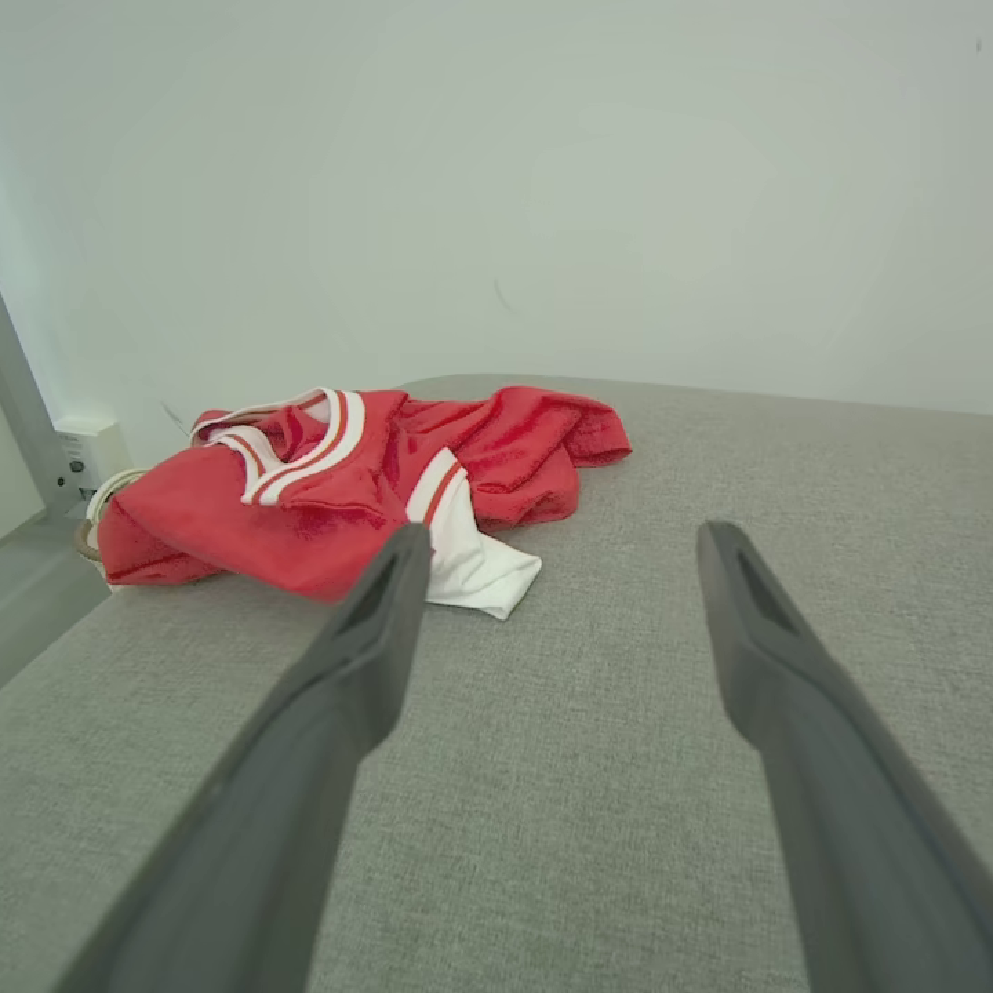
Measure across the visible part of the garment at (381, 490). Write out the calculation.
True size ≈ 19.0 cm
Opposite edges: (150, 470), (573, 508)
Size in pixels = √((573 − 150)² + (508 − 470)²) = 425 px
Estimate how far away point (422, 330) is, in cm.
70.5
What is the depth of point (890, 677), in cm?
23.3
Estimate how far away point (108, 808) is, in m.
0.213
